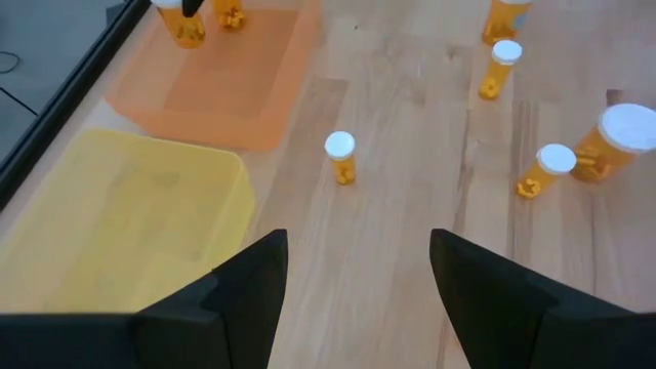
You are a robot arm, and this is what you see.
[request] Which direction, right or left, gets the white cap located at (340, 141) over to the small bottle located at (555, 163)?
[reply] right
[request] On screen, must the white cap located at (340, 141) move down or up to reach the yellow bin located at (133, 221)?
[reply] down
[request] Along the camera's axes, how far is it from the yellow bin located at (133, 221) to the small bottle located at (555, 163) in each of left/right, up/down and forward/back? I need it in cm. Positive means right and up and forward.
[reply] [39.0, 5.6, -8.6]
